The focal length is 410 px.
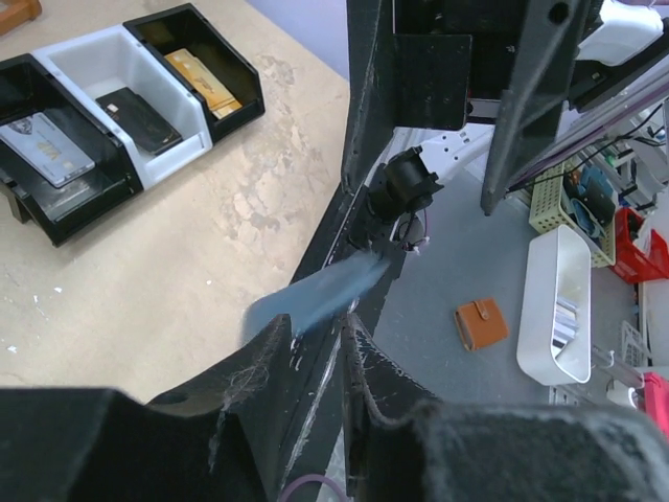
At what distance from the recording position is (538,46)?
0.521 ft

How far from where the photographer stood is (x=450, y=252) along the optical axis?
77.6 centimetres

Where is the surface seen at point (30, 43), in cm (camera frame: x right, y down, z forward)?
(-40.7, -27.8, 53.1)

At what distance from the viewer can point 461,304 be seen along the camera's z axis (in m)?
0.739

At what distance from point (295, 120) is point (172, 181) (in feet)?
0.844

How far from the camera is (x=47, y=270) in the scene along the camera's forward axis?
17.56 inches

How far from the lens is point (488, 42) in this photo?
7.84 inches

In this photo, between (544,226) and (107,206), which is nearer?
(107,206)

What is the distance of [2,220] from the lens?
44.3 centimetres

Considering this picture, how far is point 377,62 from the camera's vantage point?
185mm

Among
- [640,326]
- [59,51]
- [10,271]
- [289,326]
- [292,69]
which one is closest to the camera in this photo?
[289,326]

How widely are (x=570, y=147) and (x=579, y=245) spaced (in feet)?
0.702

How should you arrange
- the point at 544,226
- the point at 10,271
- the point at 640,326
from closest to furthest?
the point at 10,271
the point at 544,226
the point at 640,326

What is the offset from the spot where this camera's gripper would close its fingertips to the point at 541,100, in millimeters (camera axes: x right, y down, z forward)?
(98, -93, 32)

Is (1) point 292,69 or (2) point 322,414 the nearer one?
(2) point 322,414

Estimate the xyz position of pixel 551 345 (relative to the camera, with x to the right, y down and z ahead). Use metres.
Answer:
(0.365, 0.157, 0.697)

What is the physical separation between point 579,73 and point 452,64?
1.238 ft

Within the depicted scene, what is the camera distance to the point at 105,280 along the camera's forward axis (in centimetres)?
47.1

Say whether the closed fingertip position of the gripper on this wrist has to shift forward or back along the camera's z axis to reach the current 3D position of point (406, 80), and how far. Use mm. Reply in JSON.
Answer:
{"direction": "forward", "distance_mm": 70}

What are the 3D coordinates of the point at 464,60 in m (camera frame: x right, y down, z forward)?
(0.063, -0.097, 0.202)

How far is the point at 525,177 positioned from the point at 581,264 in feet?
0.721

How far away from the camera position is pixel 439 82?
0.213 metres

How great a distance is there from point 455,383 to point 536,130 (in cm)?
55.2

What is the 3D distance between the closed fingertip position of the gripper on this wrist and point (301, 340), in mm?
428

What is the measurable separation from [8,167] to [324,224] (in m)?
0.411

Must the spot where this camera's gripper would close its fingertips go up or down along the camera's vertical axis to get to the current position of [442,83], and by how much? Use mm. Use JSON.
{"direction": "up", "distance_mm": 115}

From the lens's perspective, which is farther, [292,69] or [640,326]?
[640,326]
